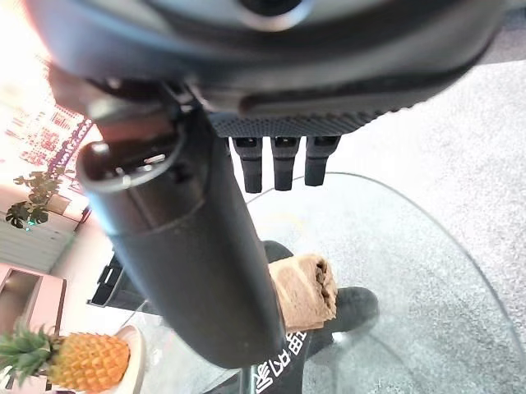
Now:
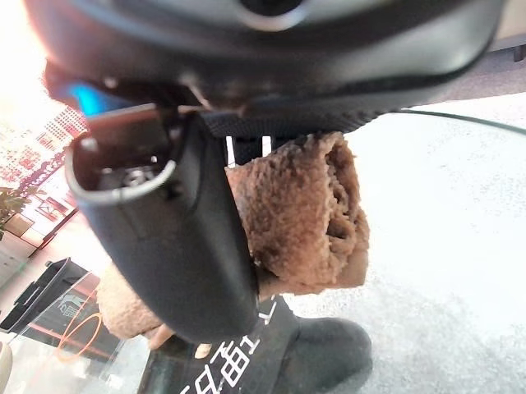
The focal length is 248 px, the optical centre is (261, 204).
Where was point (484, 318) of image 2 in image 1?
[463, 280]
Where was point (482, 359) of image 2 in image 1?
[459, 309]
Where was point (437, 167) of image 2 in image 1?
[440, 145]
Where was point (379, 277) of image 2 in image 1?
[385, 248]
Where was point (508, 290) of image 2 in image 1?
[484, 259]
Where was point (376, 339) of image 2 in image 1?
[382, 296]
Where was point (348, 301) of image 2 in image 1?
[360, 267]
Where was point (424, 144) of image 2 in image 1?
[431, 119]
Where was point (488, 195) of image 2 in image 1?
[481, 175]
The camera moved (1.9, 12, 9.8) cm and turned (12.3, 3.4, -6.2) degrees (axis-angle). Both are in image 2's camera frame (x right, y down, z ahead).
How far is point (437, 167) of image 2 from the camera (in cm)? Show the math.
Match in image 1: (440, 145)
Lens distortion: small
With the camera's turn undone = (440, 145) rotated by (-12.3, -3.4, 6.2) degrees = (418, 218)
Disparity in y = 218 - 167 = 51 px
Pixels from centre = 218 - 204 = 14 px
Depth = (focal length * move down - pixels from centre * move ahead) / disparity = (248 * 12 - 14 * 9.8) / 51 = (2976 - 137.2) / 51 = 2838.8 / 51 = 55.7 cm
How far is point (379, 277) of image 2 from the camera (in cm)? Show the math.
Match in image 1: (385, 248)
Lens distortion: small
With the camera's turn undone = (385, 248) rotated by (-12.3, -3.4, 6.2) degrees = (366, 317)
Disparity in y = 317 - 277 = 40 px
Pixels from centre = 317 - 204 = 113 px
Depth = (focal length * move down - pixels from centre * move ahead) / disparity = (248 * 12 - 113 * 9.8) / 40 = (2976 - 1107.4) / 40 = 1868.6 / 40 = 46.7 cm
